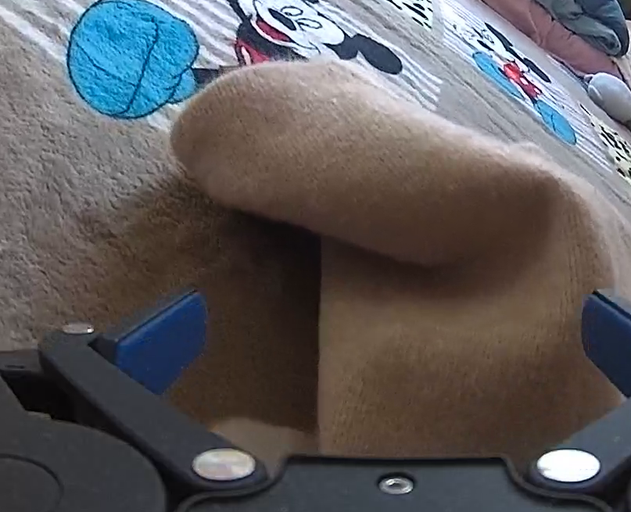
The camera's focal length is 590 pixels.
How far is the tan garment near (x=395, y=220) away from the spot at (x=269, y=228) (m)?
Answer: 0.075 m
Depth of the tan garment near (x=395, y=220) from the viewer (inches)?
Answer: It's 7.4 in away.
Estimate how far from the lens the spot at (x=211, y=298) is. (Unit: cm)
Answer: Estimated at 21.2 cm.
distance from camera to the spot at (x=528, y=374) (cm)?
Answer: 16.7 cm, roughly.
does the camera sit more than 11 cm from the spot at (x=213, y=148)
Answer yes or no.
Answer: yes
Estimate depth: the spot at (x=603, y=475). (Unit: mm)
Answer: Approximately 59 mm.
